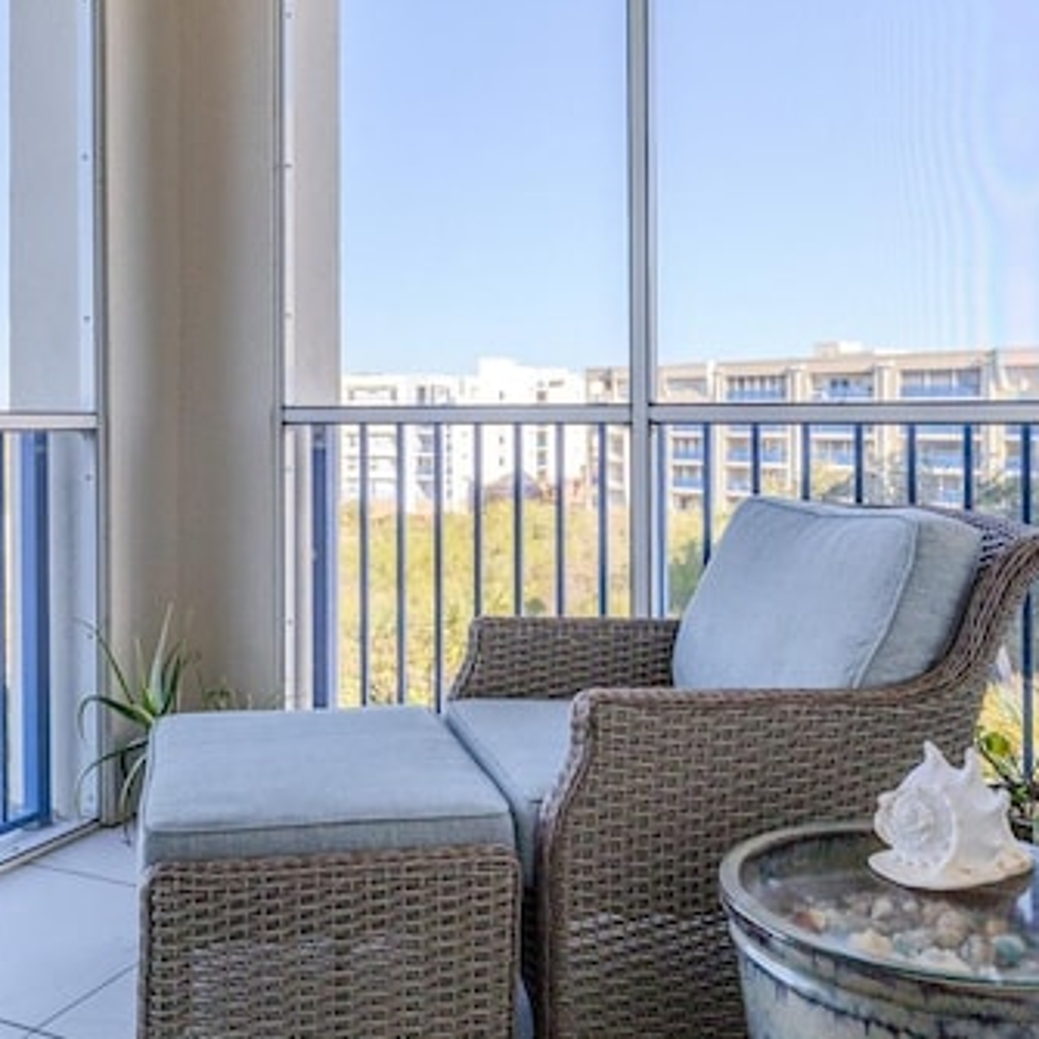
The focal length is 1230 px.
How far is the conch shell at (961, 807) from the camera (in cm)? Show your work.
Opposite edges: (869, 861), (1032, 861)
Actual size ≈ 21.6 cm
Size in pixels = 1032 - 869 = 163 px
Depth = focal length × actual size / size in pixels = 1230 × 21.6 / 163 = 163.0 cm
